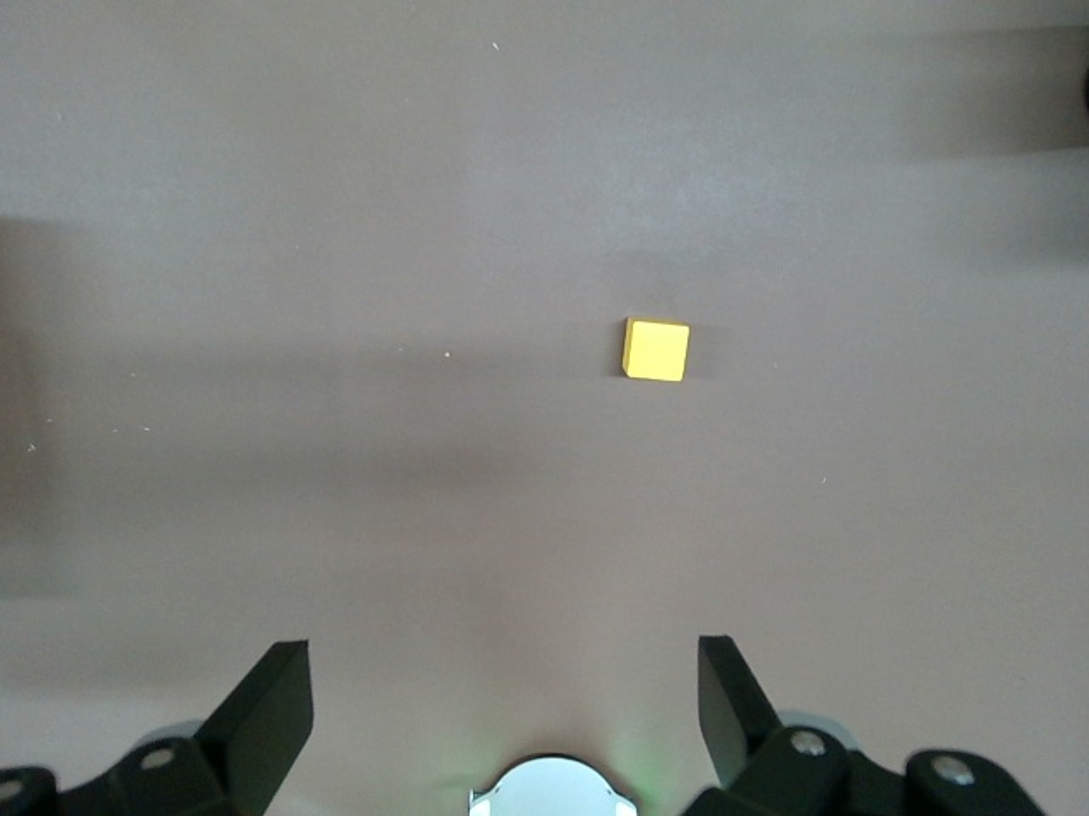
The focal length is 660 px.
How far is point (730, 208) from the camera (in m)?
0.597
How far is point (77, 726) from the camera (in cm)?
73.9
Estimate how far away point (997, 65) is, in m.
0.563
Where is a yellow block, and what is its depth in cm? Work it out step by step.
Position in the image: (655, 344)
Edges: (626, 346), (686, 353)
Apparent size = √((686 − 626)² + (353 − 346)²) = 60 px
True size ≈ 5.4 cm
Distance from the camera = focal length × true size ÷ apparent size = 660 × 5.4 ÷ 60 = 59.4 cm
